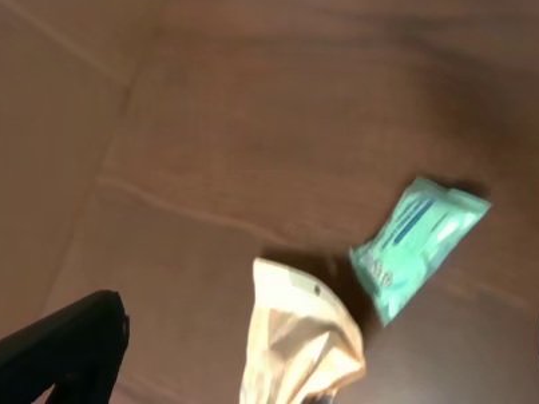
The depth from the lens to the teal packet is 37.1 cm.
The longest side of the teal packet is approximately 11.9 cm.
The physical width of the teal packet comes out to 5.6 cm.
